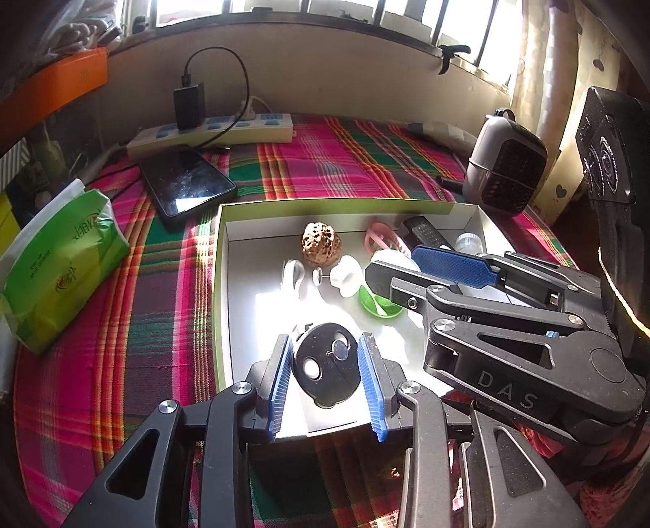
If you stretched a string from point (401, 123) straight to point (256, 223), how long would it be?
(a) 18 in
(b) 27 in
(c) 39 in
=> (a) 18 in
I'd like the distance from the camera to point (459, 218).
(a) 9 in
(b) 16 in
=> (a) 9 in
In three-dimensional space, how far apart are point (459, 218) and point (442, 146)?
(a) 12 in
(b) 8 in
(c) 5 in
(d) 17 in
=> (a) 12 in
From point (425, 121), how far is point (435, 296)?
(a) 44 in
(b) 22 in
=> (b) 22 in
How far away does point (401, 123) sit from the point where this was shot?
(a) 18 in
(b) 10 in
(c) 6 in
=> (a) 18 in
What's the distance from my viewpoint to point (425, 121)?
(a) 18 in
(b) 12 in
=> (a) 18 in
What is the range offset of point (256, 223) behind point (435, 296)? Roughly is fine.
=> 3 in
